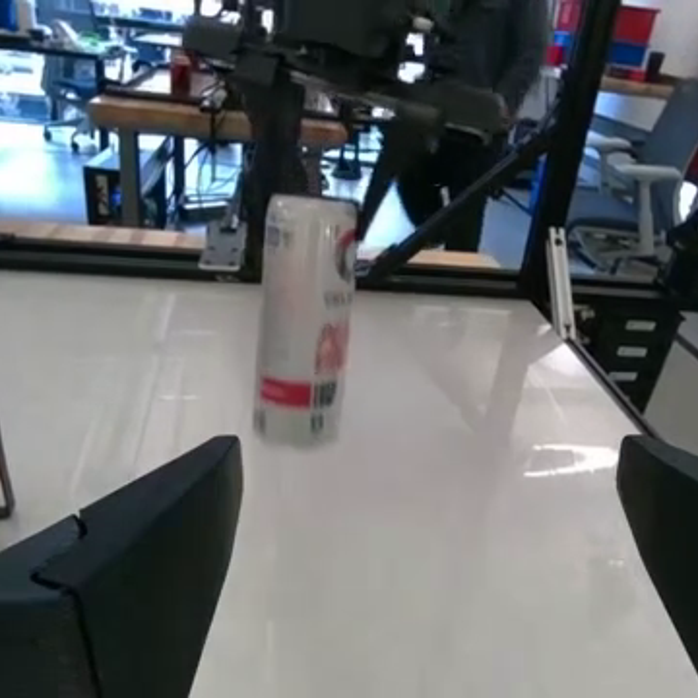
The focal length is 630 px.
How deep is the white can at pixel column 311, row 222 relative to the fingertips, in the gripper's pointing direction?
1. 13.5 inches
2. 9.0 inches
2
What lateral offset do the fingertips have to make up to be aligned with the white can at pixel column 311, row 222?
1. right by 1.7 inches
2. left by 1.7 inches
2
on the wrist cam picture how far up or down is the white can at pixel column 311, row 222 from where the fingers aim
Up by 0.4 inches.
